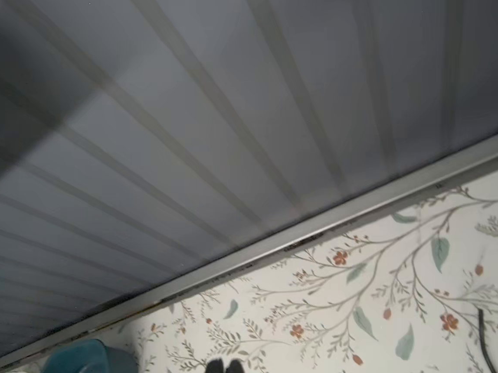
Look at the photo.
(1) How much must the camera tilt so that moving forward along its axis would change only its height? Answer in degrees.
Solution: 42 deg
